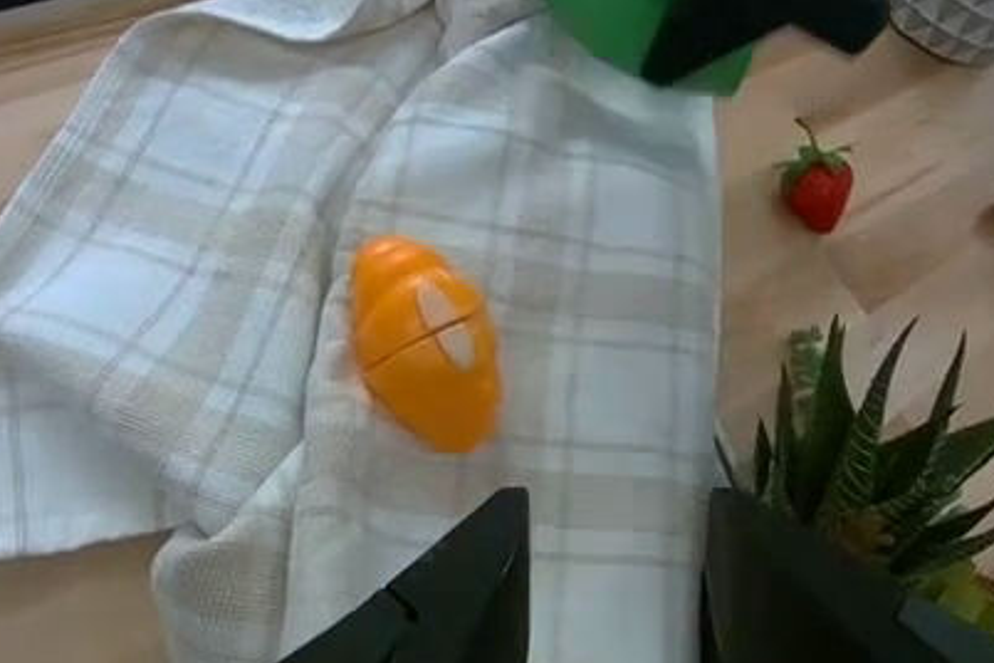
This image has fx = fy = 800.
tool tip to the strawberry near (817, 181) along axis:
29 centimeters
the white checked towel near (233, 359) ahead of fingertips along the gripper's pointing direction:
15 centimeters
sideways and up-down TCP shift to the strawberry near (817, 181):
right by 11 centimeters, then up by 2 centimeters
